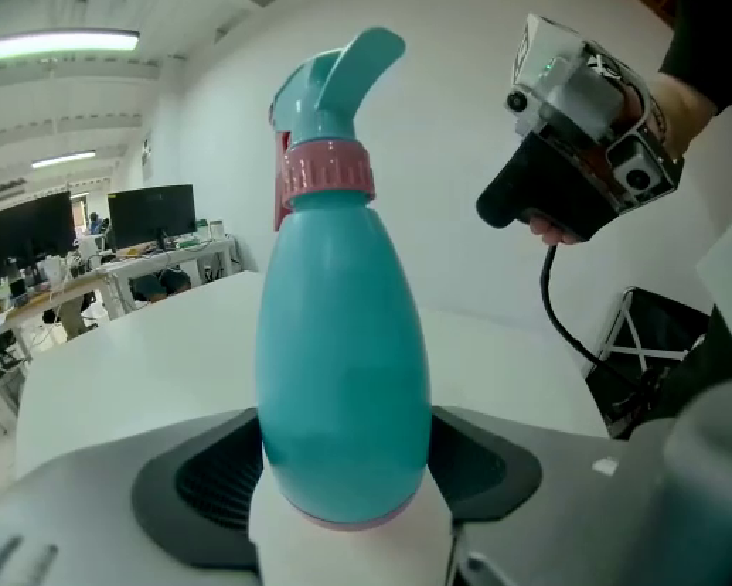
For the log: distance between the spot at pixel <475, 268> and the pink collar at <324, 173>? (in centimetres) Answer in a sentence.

The spot at pixel <475, 268> and the pink collar at <324, 173> sit about 106.5 cm from each other.

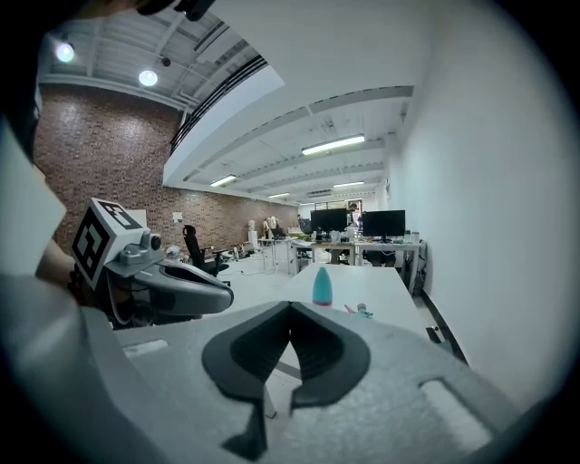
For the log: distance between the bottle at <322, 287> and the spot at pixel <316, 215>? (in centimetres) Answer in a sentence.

The bottle at <322, 287> and the spot at pixel <316, 215> sit about 182.6 cm from each other.

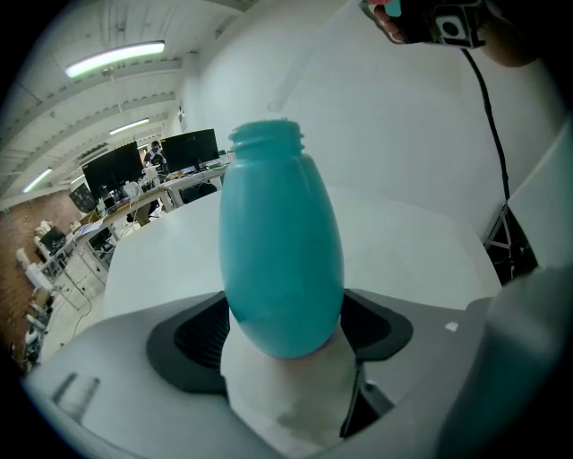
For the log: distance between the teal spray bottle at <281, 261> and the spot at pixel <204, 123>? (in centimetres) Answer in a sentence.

The teal spray bottle at <281, 261> and the spot at pixel <204, 123> sit about 285.4 cm from each other.

